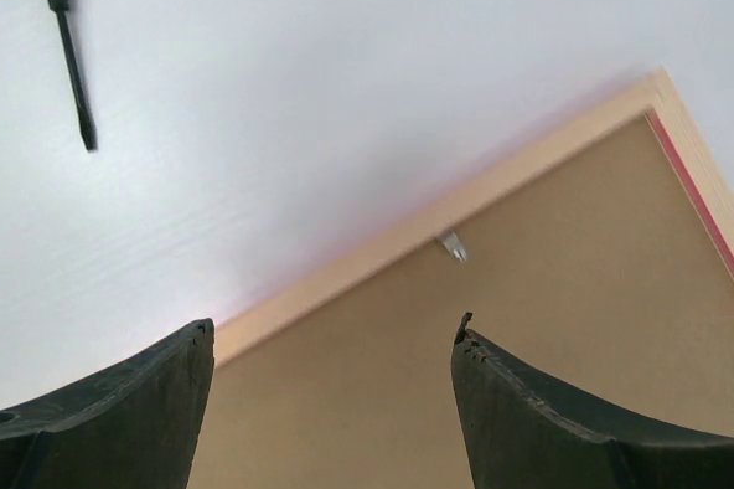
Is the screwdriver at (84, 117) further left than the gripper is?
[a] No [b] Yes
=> b
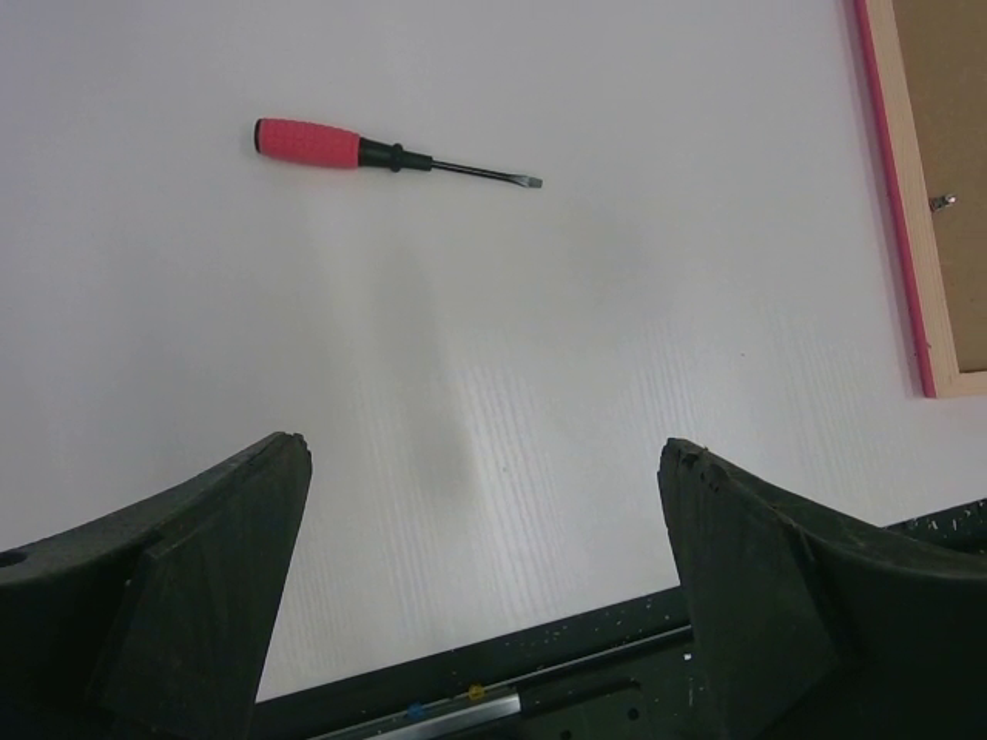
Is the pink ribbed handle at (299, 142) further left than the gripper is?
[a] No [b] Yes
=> b
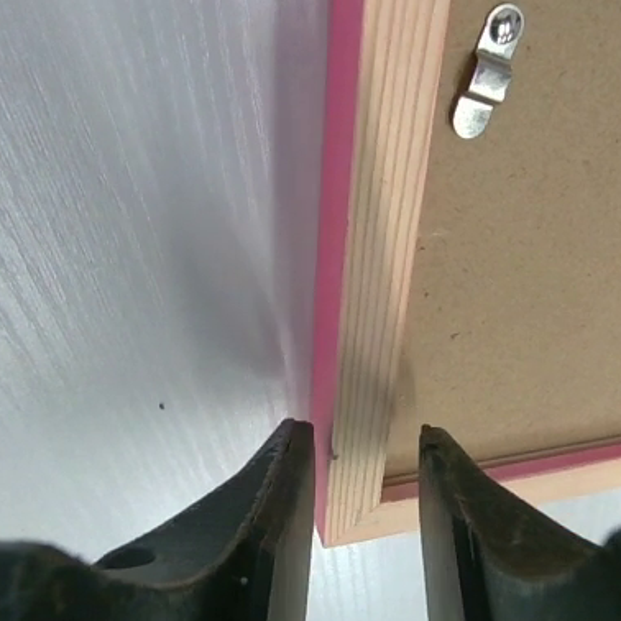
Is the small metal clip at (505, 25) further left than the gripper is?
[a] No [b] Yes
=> a
